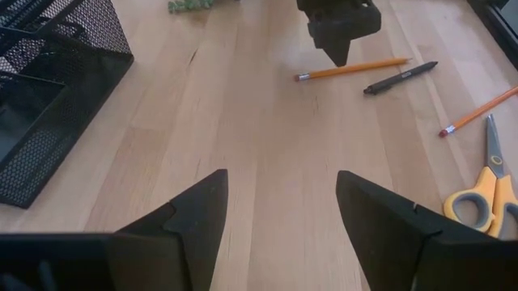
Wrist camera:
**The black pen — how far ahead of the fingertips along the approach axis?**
0.252 m

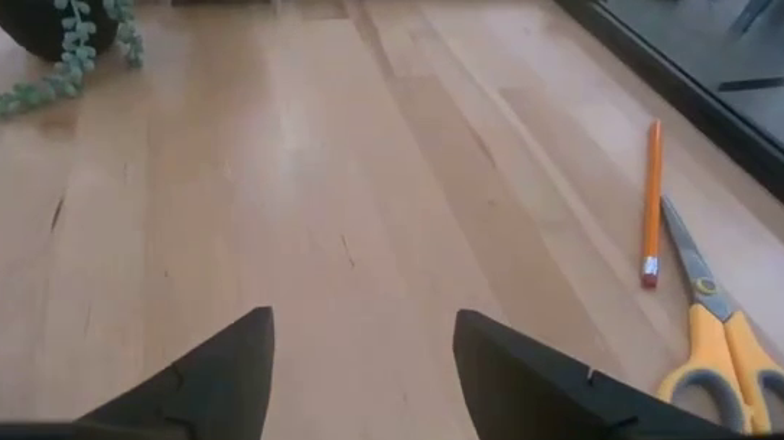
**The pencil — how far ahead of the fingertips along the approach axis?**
0.263 m

